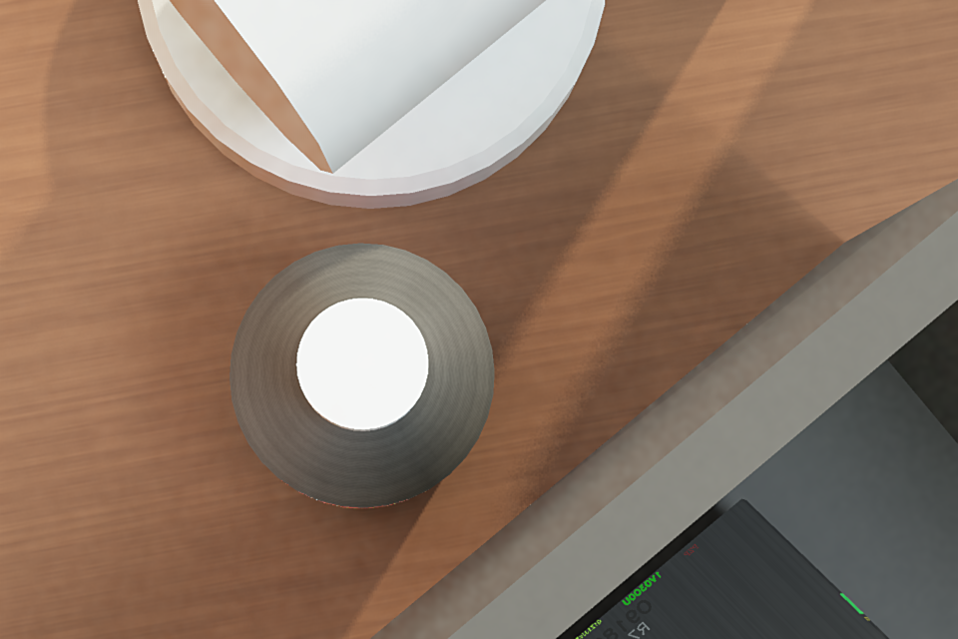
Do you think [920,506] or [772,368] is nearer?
[772,368]

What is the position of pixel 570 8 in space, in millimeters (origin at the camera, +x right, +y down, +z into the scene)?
(25, -87, 646)

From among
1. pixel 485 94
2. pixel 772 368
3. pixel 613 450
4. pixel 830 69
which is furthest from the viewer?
pixel 830 69

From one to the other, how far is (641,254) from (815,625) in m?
0.128

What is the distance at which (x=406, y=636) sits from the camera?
54.7 centimetres

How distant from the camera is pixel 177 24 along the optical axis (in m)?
0.640

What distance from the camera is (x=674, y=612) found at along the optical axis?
62.8 cm

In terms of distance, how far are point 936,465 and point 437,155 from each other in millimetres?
172

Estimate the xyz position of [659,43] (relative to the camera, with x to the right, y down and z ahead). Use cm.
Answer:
(5.3, -8.1, 68.2)

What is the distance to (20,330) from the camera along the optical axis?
66.6cm

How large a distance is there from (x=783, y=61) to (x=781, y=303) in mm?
86

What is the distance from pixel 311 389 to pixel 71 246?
0.164m

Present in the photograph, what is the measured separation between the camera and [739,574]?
627mm

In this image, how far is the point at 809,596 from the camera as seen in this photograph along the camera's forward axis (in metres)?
0.614

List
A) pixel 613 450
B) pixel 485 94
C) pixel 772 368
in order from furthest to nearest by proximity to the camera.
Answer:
pixel 485 94 → pixel 613 450 → pixel 772 368

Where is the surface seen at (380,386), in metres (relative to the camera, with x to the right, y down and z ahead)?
(-0.022, 0.015, 0.531)

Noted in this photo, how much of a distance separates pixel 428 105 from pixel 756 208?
0.106 metres

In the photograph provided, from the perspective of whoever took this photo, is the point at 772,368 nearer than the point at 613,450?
Yes

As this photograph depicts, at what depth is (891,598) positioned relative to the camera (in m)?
0.669

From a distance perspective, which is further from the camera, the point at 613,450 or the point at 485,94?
the point at 485,94

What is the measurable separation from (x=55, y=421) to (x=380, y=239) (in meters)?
0.107

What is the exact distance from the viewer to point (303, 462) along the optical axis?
0.562 meters

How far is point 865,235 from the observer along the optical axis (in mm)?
630
